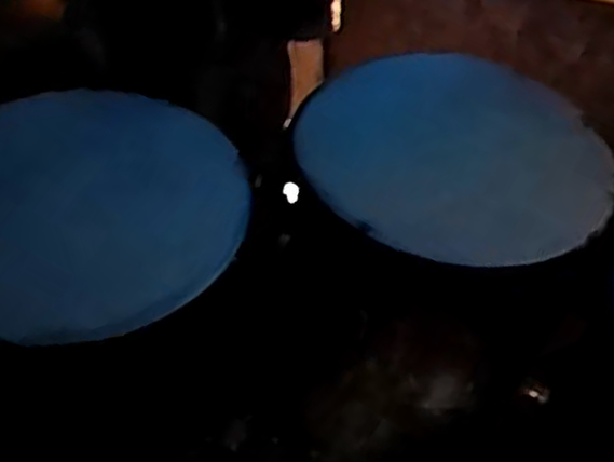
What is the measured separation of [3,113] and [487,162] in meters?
0.567

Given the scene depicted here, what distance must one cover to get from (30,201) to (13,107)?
130mm

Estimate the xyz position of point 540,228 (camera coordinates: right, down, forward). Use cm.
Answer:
(25.0, -0.3, 84.3)

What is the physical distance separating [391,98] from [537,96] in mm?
213

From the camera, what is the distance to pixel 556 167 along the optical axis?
898 mm

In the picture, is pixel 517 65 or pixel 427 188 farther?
pixel 517 65

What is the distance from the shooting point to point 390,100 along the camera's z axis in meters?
0.934

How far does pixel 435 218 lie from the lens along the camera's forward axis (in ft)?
2.772

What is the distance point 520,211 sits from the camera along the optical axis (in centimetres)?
85.0

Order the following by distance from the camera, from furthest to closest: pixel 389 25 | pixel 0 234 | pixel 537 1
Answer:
pixel 389 25 → pixel 537 1 → pixel 0 234

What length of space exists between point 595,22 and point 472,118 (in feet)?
1.155

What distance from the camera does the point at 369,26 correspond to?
1.315 meters

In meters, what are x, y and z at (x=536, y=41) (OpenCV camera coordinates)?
(0.345, -0.284, 1.178)

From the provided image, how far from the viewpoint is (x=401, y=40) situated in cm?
129.9

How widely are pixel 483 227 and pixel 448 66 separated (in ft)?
0.921

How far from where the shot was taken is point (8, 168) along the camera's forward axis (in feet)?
2.805

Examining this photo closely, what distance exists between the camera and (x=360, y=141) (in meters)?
0.898

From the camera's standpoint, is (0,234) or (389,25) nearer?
(0,234)

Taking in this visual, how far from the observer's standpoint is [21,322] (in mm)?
864

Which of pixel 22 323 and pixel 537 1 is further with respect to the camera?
pixel 537 1

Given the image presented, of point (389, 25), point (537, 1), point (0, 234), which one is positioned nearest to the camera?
point (0, 234)

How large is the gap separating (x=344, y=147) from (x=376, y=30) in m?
0.481

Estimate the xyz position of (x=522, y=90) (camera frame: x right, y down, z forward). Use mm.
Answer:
(281, -184, 1023)
